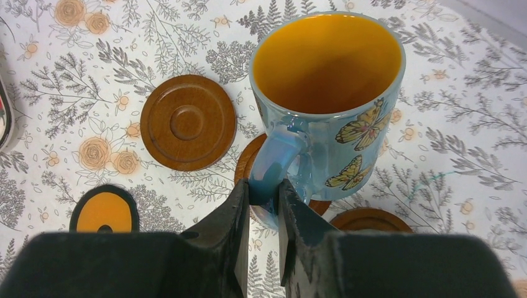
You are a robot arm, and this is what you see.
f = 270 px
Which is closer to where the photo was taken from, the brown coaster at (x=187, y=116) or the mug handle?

the mug handle

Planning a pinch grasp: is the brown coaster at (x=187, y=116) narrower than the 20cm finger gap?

yes

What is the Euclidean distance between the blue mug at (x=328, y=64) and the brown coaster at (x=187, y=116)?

approximately 18cm

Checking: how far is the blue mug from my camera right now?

approximately 18cm

